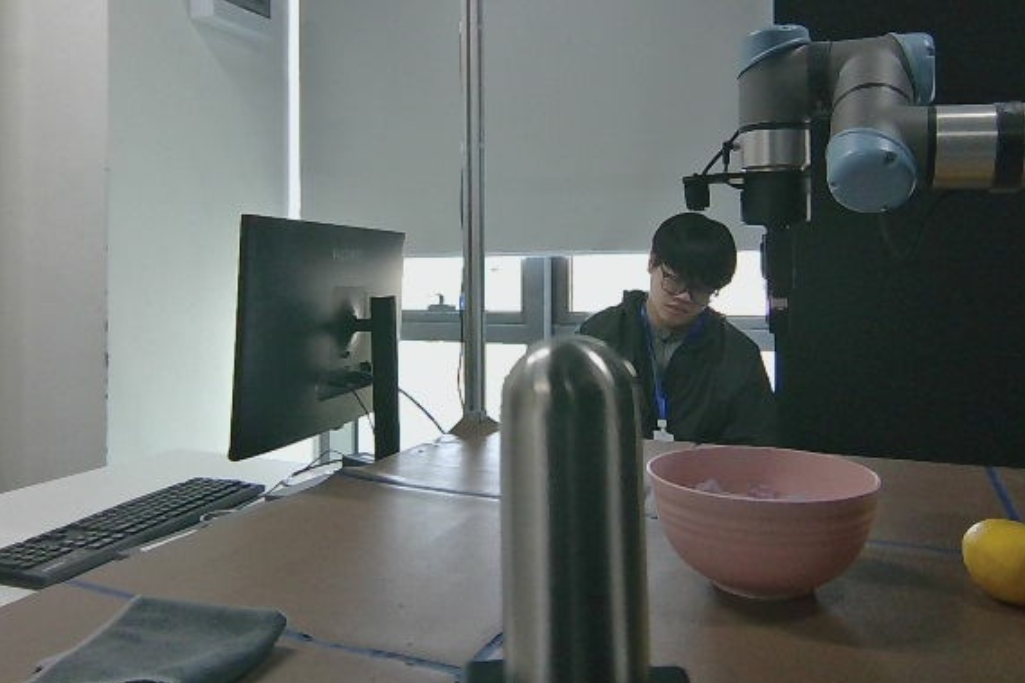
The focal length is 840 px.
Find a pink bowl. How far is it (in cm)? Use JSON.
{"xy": [775, 521], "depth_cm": 63.8}
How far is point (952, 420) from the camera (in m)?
1.993
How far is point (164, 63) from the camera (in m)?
2.476
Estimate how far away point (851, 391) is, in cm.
207.6
